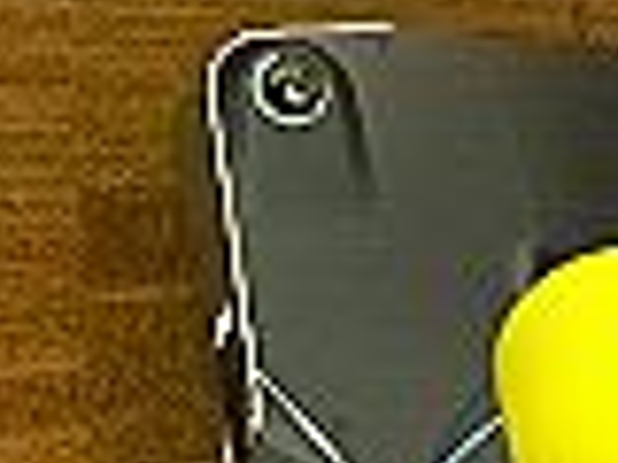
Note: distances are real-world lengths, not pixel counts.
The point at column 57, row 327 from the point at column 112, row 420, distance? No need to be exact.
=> 10 centimeters.
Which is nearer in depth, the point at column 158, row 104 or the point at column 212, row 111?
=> The point at column 212, row 111.
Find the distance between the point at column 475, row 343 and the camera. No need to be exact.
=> 46 centimeters.
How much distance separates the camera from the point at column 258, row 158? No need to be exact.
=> 49 centimeters.
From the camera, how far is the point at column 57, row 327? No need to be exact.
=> 72 centimeters.
